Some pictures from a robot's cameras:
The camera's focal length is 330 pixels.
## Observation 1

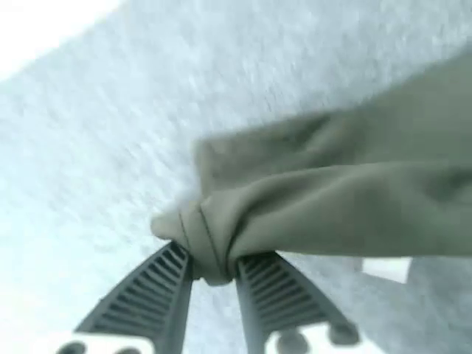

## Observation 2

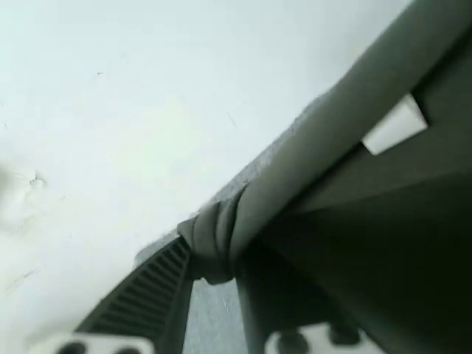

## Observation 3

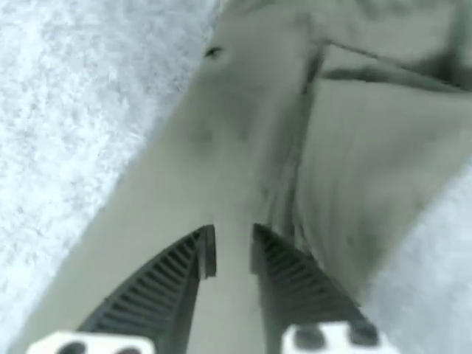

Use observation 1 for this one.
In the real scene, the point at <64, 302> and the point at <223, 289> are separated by 18.7 cm, point to point.
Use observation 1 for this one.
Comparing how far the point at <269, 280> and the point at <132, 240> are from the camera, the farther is the point at <132, 240>.
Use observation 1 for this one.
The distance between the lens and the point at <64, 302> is 36.5 cm.
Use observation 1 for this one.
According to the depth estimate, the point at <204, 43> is 37.2 cm from the camera.
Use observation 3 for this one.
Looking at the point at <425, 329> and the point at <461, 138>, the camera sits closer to the point at <461, 138>.
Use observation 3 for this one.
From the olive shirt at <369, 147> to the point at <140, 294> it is 11.8 cm.
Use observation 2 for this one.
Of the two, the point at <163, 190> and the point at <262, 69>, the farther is the point at <163, 190>.
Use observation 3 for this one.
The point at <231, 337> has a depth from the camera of 19.7 cm.
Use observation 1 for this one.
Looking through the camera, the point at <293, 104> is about 32.6 cm away.
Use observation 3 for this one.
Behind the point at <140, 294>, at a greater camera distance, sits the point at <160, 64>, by 7.6 cm.
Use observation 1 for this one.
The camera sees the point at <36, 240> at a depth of 39.5 cm.
